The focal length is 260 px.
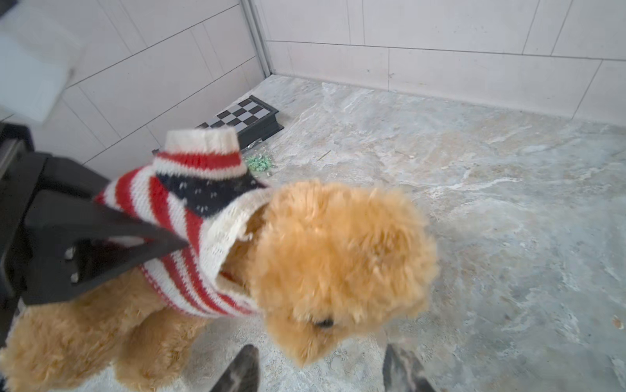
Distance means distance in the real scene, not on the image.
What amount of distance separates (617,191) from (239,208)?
443 mm

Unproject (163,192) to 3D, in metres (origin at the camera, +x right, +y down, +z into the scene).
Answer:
(-0.082, -0.001, 0.147)

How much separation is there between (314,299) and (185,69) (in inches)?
28.52

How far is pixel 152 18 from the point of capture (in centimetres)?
60.6

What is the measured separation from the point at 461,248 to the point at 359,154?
0.222m

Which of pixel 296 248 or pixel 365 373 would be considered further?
pixel 365 373

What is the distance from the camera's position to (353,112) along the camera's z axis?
0.561 m

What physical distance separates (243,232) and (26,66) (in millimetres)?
102

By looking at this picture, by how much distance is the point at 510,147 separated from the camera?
39.9 cm

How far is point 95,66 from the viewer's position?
55.8 cm

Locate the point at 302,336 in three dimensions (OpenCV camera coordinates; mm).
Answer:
(-6, 76, 148)

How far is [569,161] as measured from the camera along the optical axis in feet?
1.181

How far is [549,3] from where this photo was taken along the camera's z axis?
382 mm

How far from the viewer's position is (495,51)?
452mm

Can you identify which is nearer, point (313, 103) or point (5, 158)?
point (5, 158)

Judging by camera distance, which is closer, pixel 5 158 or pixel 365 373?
pixel 5 158

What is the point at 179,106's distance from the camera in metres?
0.696

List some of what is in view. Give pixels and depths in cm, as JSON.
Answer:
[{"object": "teddy bear", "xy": [345, 256], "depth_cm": 13.0}, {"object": "striped red-and-white knit sweater", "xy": [182, 216], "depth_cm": 14.9}]
